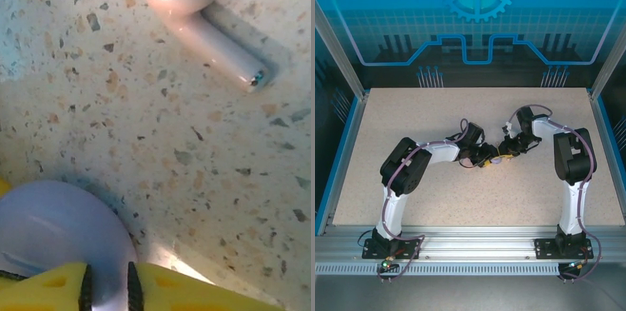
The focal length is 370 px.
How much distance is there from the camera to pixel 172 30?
77mm

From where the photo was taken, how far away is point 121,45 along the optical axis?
0.293 ft

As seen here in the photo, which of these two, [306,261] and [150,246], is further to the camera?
[150,246]

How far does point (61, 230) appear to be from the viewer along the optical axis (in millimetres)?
94

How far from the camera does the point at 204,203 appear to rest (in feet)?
0.30

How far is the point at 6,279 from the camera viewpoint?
0.285ft

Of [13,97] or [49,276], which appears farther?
[13,97]

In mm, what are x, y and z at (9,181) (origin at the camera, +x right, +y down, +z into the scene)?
(-54, 10, 132)

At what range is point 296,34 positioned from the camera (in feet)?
0.23

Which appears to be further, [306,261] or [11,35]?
[11,35]

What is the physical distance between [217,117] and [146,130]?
0.02m

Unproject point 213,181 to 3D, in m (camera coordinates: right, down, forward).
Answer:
(0.013, 0.006, 0.089)

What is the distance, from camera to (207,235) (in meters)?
0.10

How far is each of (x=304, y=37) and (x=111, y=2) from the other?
0.04 meters

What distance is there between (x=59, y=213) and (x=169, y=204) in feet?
0.09

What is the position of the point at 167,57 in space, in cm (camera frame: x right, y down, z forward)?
(0.3, -2.2, 8.4)

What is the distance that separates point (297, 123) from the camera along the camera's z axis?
0.07m

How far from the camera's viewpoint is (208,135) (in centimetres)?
8.6

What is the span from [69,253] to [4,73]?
0.06 meters

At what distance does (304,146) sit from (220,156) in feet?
0.06

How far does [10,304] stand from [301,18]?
7.4 cm
